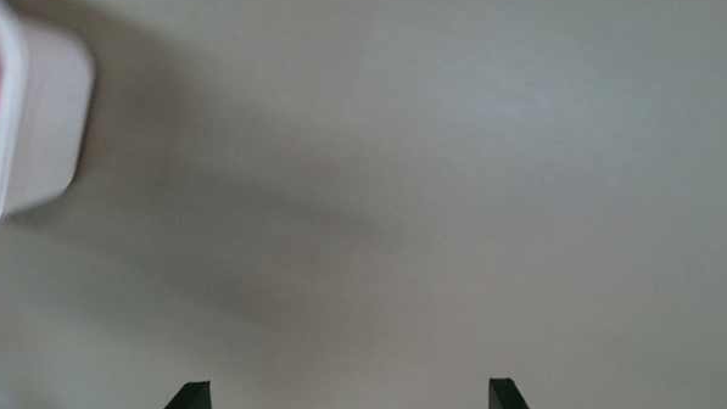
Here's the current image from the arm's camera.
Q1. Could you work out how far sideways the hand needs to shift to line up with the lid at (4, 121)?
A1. 31.0cm left

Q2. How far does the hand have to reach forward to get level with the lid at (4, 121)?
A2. Approximately 25.3cm

